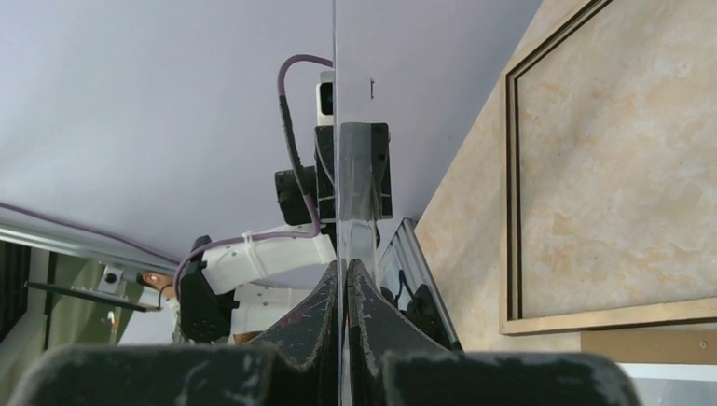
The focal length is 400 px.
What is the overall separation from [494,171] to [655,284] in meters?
0.32

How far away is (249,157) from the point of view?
81.5cm

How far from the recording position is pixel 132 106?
2.428ft

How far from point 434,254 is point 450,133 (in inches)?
10.07

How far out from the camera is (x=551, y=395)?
3.1 cm

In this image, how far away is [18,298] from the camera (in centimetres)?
387.7

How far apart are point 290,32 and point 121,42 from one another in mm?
287

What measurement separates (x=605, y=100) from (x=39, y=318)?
5395mm

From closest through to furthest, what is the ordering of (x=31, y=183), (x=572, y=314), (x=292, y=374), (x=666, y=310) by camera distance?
(x=292, y=374), (x=666, y=310), (x=572, y=314), (x=31, y=183)

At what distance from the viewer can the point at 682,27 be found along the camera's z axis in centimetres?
42.4

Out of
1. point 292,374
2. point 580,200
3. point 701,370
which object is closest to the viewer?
point 292,374

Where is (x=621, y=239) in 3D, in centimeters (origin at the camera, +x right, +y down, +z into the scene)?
(27.7, 3.8, 42.0)

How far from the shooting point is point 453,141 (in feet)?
2.79

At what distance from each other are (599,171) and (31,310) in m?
5.39

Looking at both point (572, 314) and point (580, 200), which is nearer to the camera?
point (572, 314)

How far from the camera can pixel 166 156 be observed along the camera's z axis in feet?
2.60

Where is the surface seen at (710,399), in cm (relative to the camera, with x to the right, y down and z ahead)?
(27.3, 15.3, 30.7)

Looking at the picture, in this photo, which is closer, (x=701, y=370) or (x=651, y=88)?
(x=701, y=370)

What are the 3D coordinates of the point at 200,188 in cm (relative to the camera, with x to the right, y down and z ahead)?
(-32.8, -3.1, 83.7)

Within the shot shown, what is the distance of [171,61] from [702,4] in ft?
2.44

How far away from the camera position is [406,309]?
0.80m

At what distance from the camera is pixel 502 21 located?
73.9 centimetres

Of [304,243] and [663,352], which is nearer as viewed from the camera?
[663,352]
